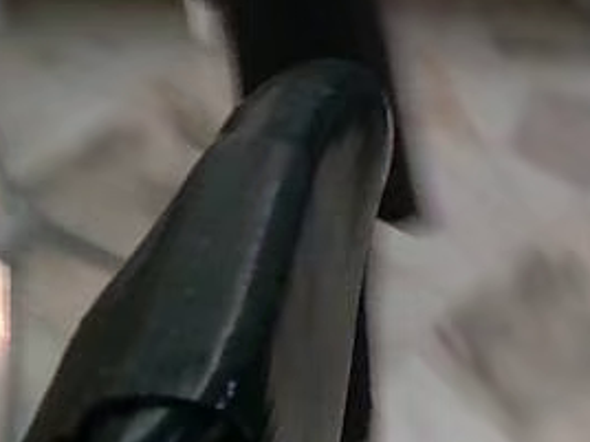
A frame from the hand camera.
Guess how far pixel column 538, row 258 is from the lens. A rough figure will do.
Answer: 1173 millimetres.
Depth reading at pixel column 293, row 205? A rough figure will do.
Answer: 70 millimetres.
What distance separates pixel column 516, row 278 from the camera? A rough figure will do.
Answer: 1148 millimetres.
